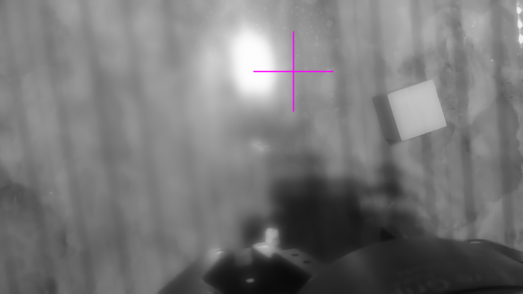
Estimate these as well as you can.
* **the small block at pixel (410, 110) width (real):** 64mm.
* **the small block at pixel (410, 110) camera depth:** 374mm.
